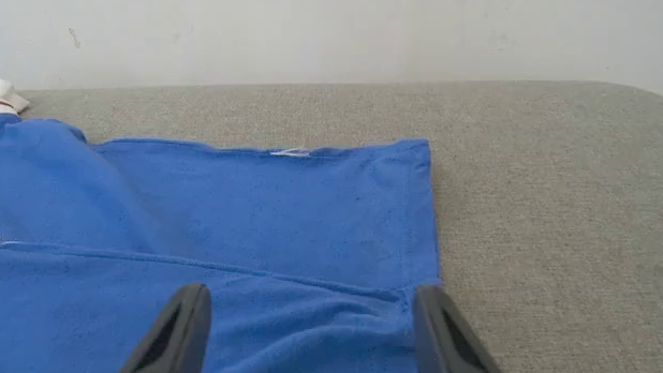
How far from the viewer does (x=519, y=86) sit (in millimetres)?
464

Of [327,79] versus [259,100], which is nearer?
[259,100]

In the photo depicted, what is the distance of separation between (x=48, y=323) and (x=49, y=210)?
3.42 inches

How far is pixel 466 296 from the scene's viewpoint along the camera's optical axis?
252 millimetres

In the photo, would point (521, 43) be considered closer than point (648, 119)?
No

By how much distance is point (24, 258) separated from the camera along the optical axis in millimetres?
250

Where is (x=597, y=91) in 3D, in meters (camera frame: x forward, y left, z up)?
(0.458, -0.223, 0.079)

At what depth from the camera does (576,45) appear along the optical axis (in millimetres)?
564

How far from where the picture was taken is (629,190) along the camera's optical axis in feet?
1.08

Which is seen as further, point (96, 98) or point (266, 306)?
point (96, 98)

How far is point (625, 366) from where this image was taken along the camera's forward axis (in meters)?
0.23

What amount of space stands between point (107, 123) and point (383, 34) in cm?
29.7

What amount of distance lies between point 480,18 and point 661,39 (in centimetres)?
18.9

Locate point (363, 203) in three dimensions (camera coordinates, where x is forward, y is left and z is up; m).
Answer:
(0.300, -0.017, -0.010)

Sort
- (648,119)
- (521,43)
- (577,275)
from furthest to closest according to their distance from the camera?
(521,43), (648,119), (577,275)

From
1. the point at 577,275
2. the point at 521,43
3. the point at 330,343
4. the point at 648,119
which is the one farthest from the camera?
the point at 521,43

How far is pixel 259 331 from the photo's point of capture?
21.7 cm

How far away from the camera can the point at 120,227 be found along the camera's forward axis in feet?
0.92

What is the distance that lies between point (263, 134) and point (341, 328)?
0.19 meters

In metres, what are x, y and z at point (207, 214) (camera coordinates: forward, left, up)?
(0.289, 0.069, -0.016)

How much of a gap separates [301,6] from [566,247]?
367 millimetres

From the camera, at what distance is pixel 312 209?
29.6 cm

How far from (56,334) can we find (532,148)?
0.31 m
